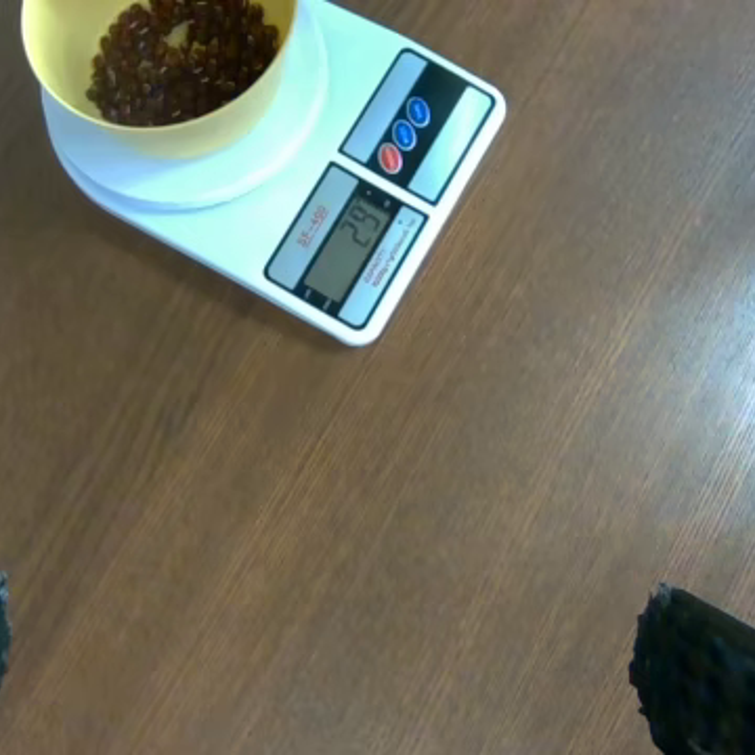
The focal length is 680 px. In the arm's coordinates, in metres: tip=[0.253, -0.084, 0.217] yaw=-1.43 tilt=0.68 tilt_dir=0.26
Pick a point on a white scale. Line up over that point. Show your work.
White scale: at (311, 210)
Spot straight below the gripper: (374, 557)
Error right in the picture ≈ -0.028 m
Error up in the picture ≈ 0.164 m
Picture right, in the arm's axes = (cos(yaw), sin(yaw)) = (cos(-1.43), sin(-1.43)) = (0.140, -0.990)
Picture up, in the arm's axes = (-sin(yaw), cos(yaw)) = (0.990, 0.140)
Move = error right × picture right + error up × picture up = -0.028 × (0.140, -0.990) + 0.164 × (0.990, 0.140) = (0.158, 0.051) m
Target = tip + move = (0.253, -0.084) + (0.158, 0.051) = (0.411, -0.033) m
Distance to move = √(0.158² + 0.051²) = 0.166 m
Lined up to begin with (within 0.02 m)? 0.166 ≥ 0.02, so no
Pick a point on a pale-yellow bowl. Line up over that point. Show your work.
Pale-yellow bowl: at (59, 42)
Spot straight below the gripper: (374, 557)
Error right in the picture ≈ -0.139 m
Error up in the picture ≈ 0.226 m
Picture right, in the arm's axes = (cos(yaw), sin(yaw)) = (cos(-1.43), sin(-1.43)) = (0.140, -0.990)
Picture up, in the arm's axes = (-sin(yaw), cos(yaw)) = (0.990, 0.140)
Move = error right × picture right + error up × picture up = -0.139 × (0.140, -0.990) + 0.226 × (0.990, 0.140) = (0.204, 0.169) m
Target = tip + move = (0.253, -0.084) + (0.204, 0.169) = (0.457, 0.085) m
Distance to move = √(0.204² + 0.169²) = 0.265 m
Lined up to begin with (within 0.02 m)? 0.265 ≥ 0.02, so no
